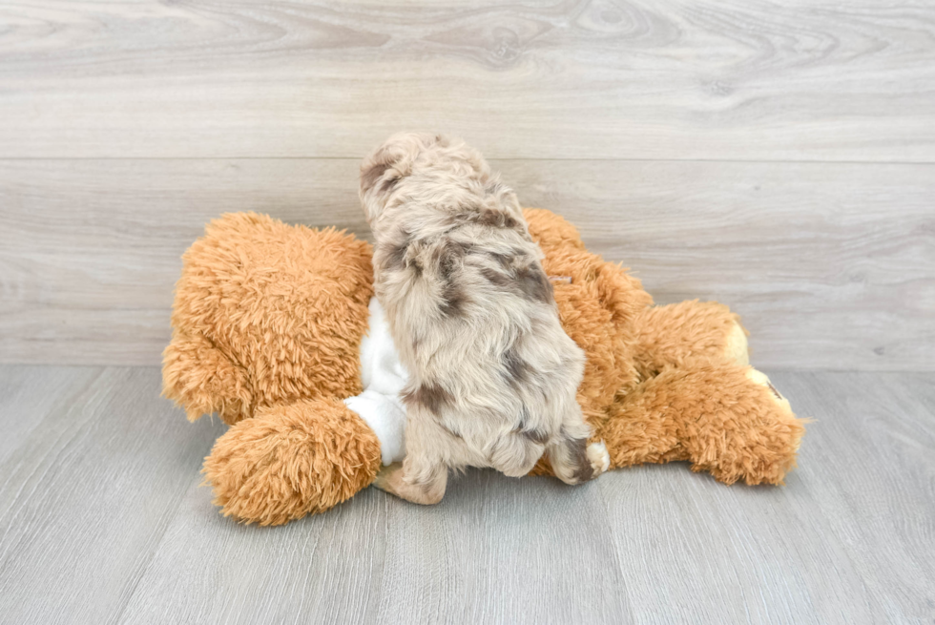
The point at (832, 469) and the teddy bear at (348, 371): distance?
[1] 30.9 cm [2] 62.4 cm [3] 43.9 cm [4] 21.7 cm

[3] 43.9 cm

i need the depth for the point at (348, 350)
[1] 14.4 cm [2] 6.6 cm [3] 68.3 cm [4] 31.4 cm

[3] 68.3 cm

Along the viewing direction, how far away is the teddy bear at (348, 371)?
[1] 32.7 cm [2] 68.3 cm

[2] 68.3 cm

